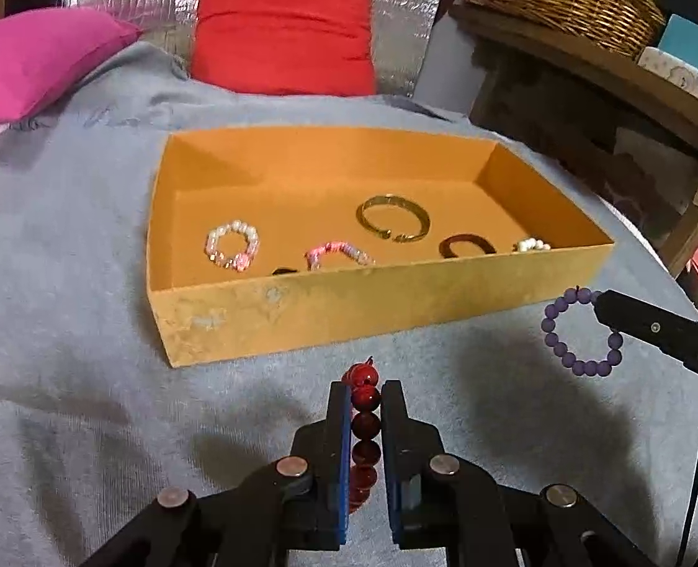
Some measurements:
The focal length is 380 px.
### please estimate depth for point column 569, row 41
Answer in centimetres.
51.3 cm from the camera.

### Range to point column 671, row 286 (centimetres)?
It's roughly 39.0 cm from the lens.

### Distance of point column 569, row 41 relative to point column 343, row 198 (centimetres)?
Approximately 57.6 cm.

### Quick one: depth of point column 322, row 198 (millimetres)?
Depth: 353 mm.

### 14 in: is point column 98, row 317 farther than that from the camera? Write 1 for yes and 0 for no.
0

